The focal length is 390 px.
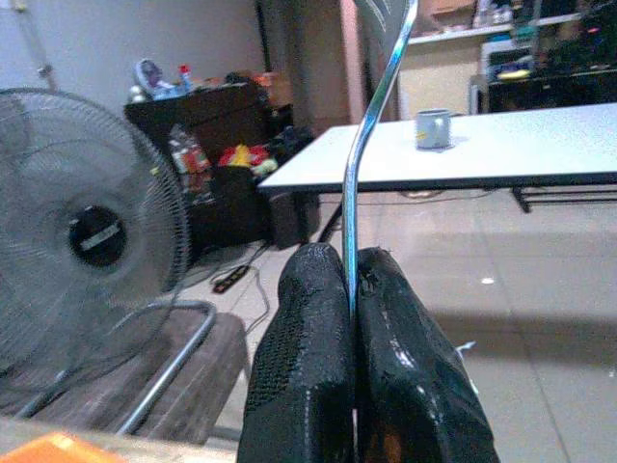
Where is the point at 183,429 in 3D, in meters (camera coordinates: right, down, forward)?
(-0.211, 0.325, 0.650)

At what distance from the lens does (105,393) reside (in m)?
0.668

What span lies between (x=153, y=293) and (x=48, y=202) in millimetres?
249

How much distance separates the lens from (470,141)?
2.858 feet

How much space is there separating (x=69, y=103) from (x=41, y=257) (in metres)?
0.232

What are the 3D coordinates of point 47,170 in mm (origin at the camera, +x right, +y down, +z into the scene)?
(-372, -91, 550)

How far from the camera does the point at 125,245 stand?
619mm

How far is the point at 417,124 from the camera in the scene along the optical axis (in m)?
0.864

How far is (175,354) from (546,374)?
0.933 meters

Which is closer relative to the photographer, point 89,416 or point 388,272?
point 388,272

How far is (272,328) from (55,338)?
2.097 feet

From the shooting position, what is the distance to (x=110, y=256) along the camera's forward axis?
1.941 ft

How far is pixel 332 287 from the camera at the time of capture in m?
0.074

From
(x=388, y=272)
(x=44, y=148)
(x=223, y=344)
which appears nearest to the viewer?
(x=388, y=272)

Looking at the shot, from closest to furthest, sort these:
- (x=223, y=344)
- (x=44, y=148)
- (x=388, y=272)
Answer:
(x=388, y=272)
(x=44, y=148)
(x=223, y=344)

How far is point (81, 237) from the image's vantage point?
0.559 m

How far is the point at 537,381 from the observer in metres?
1.011

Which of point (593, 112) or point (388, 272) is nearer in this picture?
point (388, 272)

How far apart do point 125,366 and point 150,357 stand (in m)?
0.045

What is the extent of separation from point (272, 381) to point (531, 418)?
3.579 feet

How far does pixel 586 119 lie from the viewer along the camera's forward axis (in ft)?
2.994

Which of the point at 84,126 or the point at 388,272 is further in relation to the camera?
the point at 84,126

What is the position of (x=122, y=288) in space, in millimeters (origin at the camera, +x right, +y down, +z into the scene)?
(-312, 91, 650)
